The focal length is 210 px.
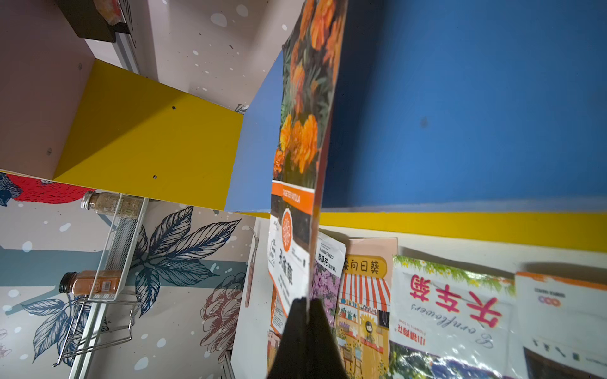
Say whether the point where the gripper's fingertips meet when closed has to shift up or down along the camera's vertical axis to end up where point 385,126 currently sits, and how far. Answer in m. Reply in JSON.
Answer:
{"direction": "up", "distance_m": 0.072}

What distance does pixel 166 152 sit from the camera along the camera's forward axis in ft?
1.299

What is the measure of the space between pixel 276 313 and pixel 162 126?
41.2 cm

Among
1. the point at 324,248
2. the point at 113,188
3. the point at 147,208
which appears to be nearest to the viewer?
the point at 324,248

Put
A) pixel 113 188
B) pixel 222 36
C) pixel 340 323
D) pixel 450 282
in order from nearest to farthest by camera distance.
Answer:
pixel 450 282, pixel 340 323, pixel 113 188, pixel 222 36

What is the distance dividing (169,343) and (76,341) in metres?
0.218

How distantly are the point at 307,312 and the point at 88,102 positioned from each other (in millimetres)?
478

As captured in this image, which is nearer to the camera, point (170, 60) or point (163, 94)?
point (163, 94)

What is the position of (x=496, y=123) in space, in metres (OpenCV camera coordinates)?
(0.044, -0.014, 0.049)

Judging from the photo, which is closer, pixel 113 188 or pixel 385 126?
pixel 385 126

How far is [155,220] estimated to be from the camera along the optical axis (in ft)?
2.170

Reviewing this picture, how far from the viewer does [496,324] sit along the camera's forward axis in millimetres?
150

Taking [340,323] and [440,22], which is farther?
[340,323]

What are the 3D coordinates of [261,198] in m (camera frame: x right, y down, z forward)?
(-0.045, 0.011, 0.224)

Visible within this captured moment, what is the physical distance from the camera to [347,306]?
27.6cm

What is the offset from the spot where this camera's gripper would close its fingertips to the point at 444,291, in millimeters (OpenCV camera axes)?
(119, 33, 86)

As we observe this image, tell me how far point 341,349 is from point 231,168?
1.159 feet

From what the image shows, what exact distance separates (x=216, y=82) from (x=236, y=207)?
0.449 meters

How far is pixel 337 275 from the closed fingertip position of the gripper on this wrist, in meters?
0.211

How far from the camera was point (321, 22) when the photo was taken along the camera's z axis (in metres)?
0.085

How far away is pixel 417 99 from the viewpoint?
0.221 ft

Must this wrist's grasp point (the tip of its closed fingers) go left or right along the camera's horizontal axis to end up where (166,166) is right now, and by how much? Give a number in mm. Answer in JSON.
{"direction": "left", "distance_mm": 256}

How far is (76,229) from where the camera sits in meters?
0.578

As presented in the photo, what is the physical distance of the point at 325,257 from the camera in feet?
1.054

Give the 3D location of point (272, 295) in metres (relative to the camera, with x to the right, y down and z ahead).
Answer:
(-0.070, 0.218, 0.461)

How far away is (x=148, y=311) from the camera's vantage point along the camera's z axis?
63.4 centimetres

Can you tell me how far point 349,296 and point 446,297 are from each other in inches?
4.91
